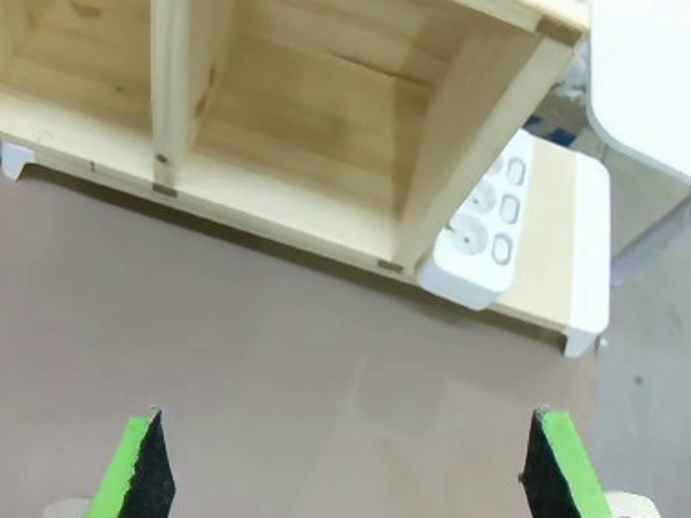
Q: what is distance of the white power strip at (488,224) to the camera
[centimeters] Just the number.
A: 53.2
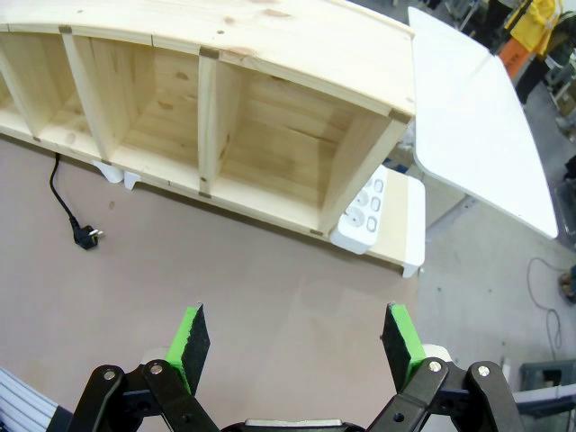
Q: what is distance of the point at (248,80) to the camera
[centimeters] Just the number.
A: 48.9
